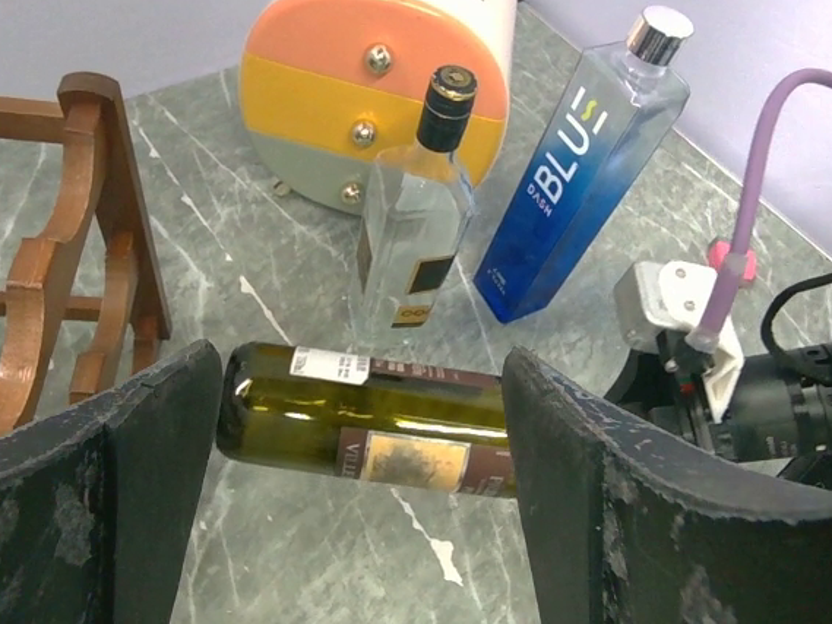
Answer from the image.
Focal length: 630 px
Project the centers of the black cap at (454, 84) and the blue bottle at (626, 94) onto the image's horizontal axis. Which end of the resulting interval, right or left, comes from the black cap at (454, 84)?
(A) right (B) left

(B)

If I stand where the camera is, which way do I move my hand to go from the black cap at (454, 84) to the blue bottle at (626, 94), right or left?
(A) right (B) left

(A)

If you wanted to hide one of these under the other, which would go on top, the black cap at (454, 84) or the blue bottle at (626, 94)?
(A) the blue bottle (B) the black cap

(A)

